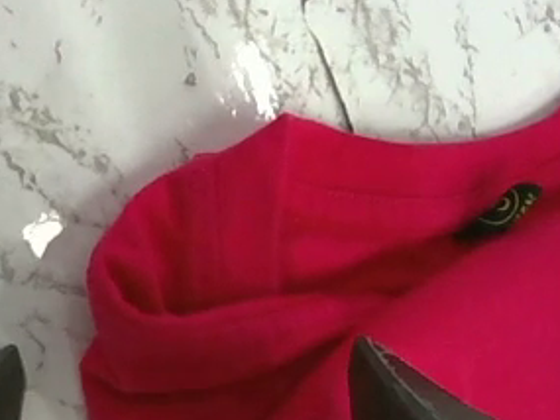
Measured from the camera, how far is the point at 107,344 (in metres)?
0.146

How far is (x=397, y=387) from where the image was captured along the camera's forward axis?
118 mm

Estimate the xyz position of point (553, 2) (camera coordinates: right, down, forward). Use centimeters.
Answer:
(7.6, -5.8, 23.2)

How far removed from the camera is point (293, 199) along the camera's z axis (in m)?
0.171

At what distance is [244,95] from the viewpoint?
174mm

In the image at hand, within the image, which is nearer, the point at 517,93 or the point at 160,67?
the point at 160,67

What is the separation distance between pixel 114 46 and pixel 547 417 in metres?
0.141

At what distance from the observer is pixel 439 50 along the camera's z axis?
20.8cm

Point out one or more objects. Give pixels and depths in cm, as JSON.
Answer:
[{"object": "small dark neck label", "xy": [505, 209], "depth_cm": 20.7}]

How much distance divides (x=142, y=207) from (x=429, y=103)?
89 millimetres

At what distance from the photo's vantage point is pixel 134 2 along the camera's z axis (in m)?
0.157

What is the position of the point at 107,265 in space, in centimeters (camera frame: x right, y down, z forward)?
(-3.3, 1.1, 14.5)

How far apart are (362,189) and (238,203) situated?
3.6 centimetres

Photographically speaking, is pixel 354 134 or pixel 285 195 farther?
pixel 354 134

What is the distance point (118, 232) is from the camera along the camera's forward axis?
0.149 metres

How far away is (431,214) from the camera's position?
0.197m

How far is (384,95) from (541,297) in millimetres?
63

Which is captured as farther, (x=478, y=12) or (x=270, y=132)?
(x=478, y=12)
